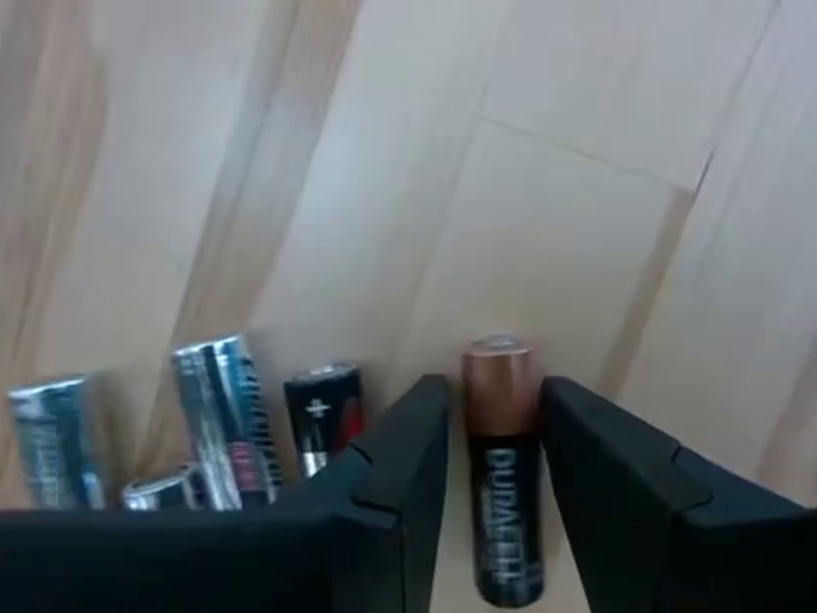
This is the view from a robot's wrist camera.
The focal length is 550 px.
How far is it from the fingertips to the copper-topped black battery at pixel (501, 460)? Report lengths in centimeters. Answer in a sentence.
The Euclidean distance from the gripper fingertips to the copper-topped black battery at pixel (501, 460) is 1.9 cm.
